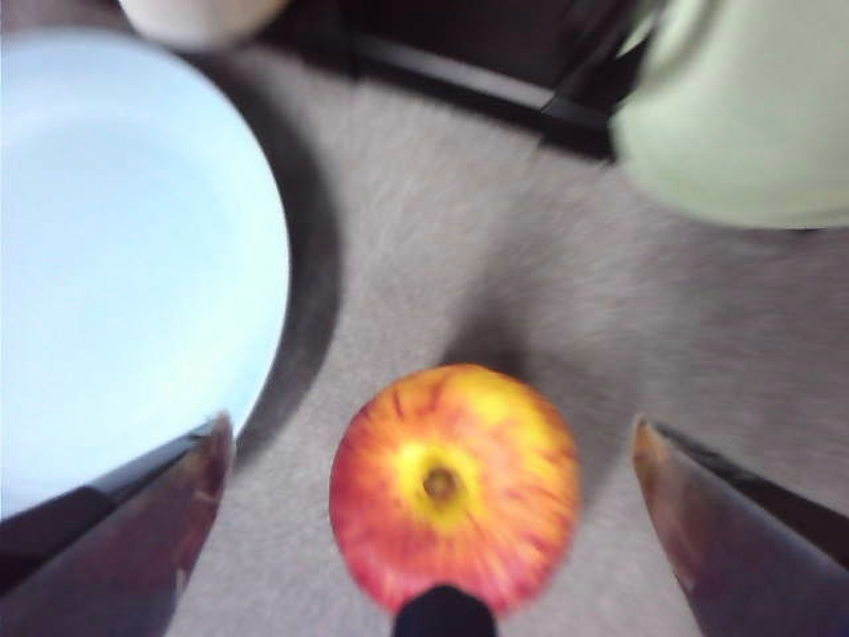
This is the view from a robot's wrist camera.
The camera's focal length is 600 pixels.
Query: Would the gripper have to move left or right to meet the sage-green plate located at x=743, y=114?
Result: The side of the gripper that the sage-green plate located at x=743, y=114 is on is the right.
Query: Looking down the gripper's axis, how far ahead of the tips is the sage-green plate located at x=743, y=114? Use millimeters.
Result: The forward distance from the fingertips along the approach axis to the sage-green plate located at x=743, y=114 is 74 millimeters.
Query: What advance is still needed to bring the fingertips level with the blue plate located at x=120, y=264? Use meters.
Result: Looking down the gripper's axis, the fingertips are behind the blue plate located at x=120, y=264 by 0.114 meters.
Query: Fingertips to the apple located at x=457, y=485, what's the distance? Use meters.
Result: From the end effector fingertips to the apple located at x=457, y=485 it is 0.027 meters.
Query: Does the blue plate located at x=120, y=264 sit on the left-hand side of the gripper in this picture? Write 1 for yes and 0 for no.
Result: 1
